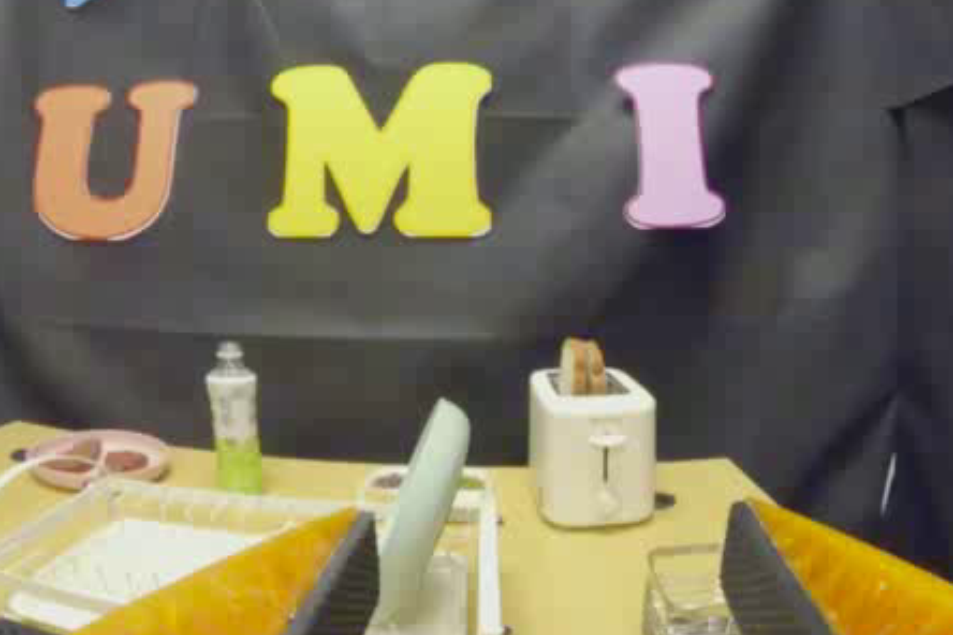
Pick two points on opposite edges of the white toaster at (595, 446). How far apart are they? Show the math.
Actual size ~ 12.9 cm
Edge pixels: (530, 449), (653, 445)
Size in the image = sqrt((653 - 530)**2 + (449 - 445)**2) = 123 px
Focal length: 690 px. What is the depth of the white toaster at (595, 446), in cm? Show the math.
Depth = focal length * actual size / size in the image = 690 * 12.9 / 123 = 72.4 cm
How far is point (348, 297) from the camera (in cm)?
102.9
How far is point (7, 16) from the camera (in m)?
0.941
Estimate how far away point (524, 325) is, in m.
1.051
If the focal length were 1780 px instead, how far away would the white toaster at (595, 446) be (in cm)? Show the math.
Depth = focal length * actual size / size in the image = 1780 * 12.9 / 123 = 186.7 cm
